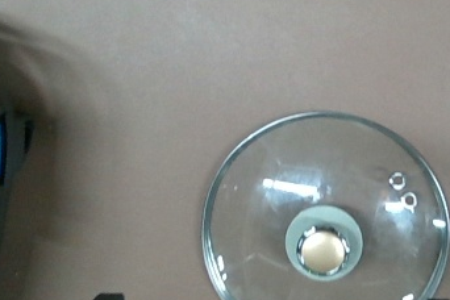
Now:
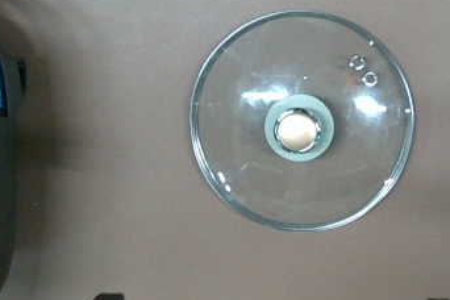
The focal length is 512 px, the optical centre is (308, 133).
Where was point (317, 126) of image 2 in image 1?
[345, 247]
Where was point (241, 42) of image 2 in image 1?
[273, 136]
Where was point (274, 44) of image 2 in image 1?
[308, 143]
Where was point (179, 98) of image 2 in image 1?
[195, 185]
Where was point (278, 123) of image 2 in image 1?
[303, 238]
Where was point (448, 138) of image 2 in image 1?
out of view
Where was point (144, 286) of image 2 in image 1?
out of view
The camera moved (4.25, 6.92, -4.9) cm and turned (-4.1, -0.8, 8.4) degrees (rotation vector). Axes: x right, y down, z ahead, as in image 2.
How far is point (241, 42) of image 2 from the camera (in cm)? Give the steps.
In image 1: (273, 136)
Lens distortion: small
With the camera's turn undone = (273, 136) rotated by (4.1, 0.8, -8.4) degrees = (278, 104)
Parallax in y = 104 - 42 = 62 px
Pixels from centre = 104 - 133 = -29 px
Depth = (focal length × move down - pixels from centre × move ahead) / parallax = (512 × 6.92 - (-29) × (-4.9)) / 62 = (3543.04 - 142.1) / 62 = 3400.94 / 62 = 54.9 cm
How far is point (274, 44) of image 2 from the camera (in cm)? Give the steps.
In image 1: (308, 143)
Lens distortion: small
With the camera's turn undone = (308, 143) rotated by (4.1, 0.8, -8.4) degrees = (314, 106)
Parallax in y = 106 - 44 = 62 px
Pixels from centre = 106 - 133 = -27 px
Depth = (focal length × move down - pixels from centre × move ahead) / parallax = (512 × 6.92 - (-27) × (-4.9)) / 62 = (3543.04 - 132.3) / 62 = 3410.74 / 62 = 55.0 cm
